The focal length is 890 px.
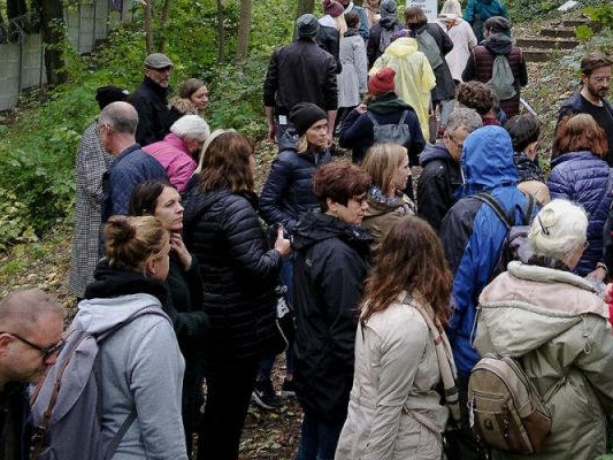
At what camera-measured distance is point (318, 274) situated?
15.0 feet

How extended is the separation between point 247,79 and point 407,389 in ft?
41.9

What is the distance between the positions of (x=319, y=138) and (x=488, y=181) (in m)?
1.57

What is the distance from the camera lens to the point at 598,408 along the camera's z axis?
405 centimetres

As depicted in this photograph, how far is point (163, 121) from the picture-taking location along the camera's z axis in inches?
335

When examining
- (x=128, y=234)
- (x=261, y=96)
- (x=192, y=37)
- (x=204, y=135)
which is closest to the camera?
(x=128, y=234)

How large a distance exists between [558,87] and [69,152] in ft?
26.7

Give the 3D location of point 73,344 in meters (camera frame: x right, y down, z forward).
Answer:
(-0.91, 0.44, 3.45)

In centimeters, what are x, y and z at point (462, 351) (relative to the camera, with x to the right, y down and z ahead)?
(84, 65, 480)

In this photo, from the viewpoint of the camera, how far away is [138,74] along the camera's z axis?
1792 cm

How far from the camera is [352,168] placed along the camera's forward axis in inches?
189

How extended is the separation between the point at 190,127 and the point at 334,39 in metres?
5.55

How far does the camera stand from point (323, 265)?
457cm

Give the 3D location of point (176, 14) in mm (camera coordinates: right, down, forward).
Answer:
(-2956, -4904, 20226)

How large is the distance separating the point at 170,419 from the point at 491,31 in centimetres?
768

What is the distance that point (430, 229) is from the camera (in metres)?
4.20

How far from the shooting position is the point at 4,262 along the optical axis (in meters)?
12.8

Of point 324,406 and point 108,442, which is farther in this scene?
point 324,406

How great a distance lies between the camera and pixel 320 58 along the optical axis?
9.60 metres

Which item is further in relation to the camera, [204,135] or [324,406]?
[204,135]

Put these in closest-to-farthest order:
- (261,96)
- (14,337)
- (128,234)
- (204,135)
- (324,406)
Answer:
(14,337) < (128,234) < (324,406) < (204,135) < (261,96)

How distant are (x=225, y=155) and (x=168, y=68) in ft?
11.6

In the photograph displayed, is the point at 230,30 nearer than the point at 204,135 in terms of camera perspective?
No
